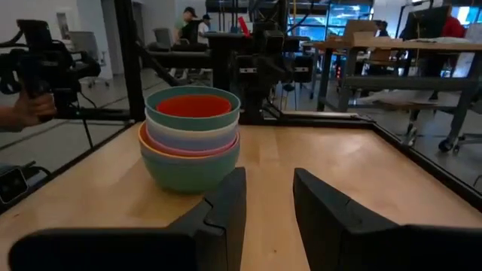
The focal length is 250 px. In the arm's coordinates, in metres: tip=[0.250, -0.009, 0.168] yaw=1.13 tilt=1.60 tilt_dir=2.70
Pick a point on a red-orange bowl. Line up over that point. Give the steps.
Red-orange bowl: at (194, 105)
Going straight down, the gripper lands: below the picture
Gap right in the picture ≈ -0.099 m
Gap up in the picture ≈ 0.346 m
Picture right, in the arm's axes = (cos(yaw), sin(yaw)) = (cos(1.13), sin(1.13)) = (0.427, 0.904)
Picture up, in the arm's axes = (-sin(yaw), cos(yaw)) = (-0.904, 0.427)
Move = gap right * picture right + gap up * picture up = -0.099 * (0.427, 0.904) + 0.346 * (-0.904, 0.427) = (-0.355, 0.058) m
Goal = tip + move = (0.250, -0.009) + (-0.355, 0.058) = (-0.105, 0.049) m
Distance to move = sqrt((-0.355)^2 + 0.058^2) = 0.360 m
Lined up to begin with (within 0.02 m)? 0.360 >= 0.02, so no
